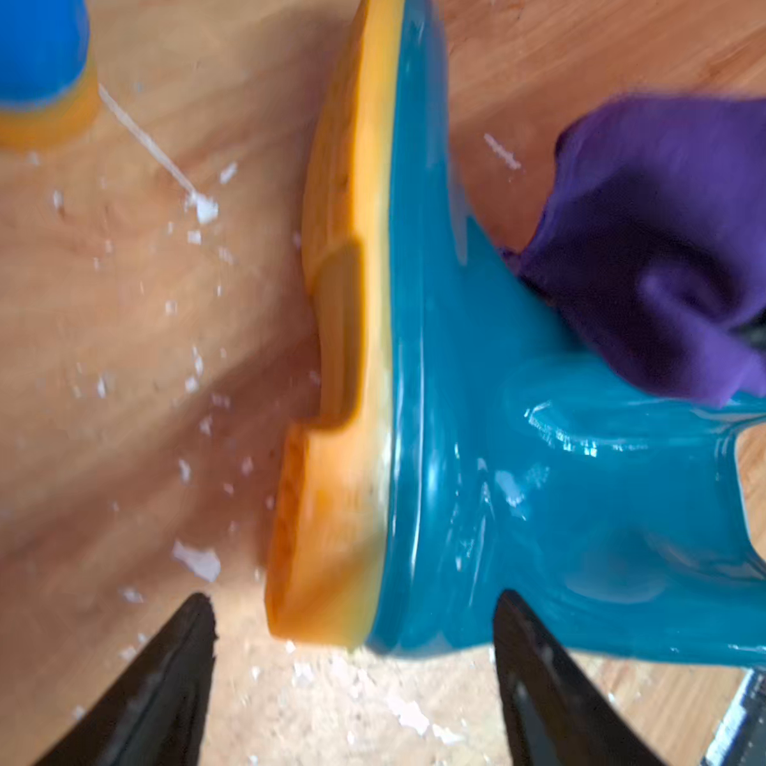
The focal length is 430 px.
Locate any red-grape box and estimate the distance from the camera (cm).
not found
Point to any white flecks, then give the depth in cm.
<197, 560>, 16.2 cm
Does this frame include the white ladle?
no
